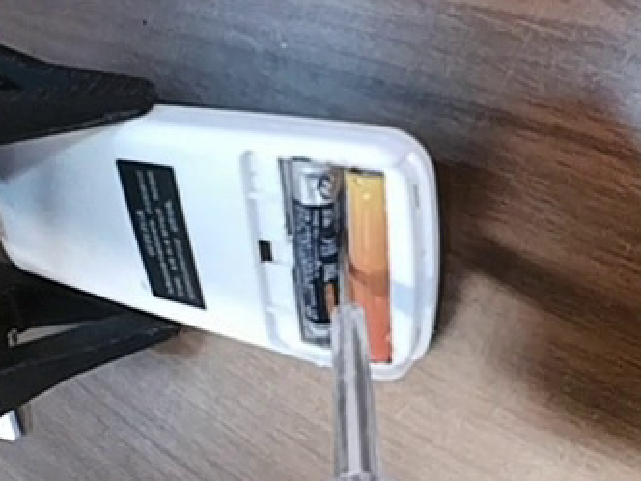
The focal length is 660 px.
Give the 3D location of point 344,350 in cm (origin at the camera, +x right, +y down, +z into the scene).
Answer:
(0.4, 1.8, 10.9)

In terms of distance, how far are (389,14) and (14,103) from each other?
0.08 metres

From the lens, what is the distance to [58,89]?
131mm

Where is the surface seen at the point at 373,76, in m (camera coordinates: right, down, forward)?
(0.012, -0.037, 0.145)

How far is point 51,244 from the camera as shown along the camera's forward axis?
16.6cm

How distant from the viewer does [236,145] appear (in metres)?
0.12

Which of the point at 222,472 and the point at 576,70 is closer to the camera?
the point at 576,70

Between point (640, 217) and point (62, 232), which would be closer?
point (640, 217)

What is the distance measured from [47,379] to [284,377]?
61 mm

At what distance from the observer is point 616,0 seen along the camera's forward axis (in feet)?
0.39

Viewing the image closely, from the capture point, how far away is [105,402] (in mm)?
197

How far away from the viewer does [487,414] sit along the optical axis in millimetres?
139

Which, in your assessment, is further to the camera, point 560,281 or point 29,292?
point 29,292

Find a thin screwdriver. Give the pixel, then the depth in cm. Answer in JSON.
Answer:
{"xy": [354, 433], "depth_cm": 9.7}

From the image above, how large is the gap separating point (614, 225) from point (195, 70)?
11.1 cm

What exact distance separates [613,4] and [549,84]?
2.2 centimetres

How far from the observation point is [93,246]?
157 millimetres

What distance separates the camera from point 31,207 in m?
0.16
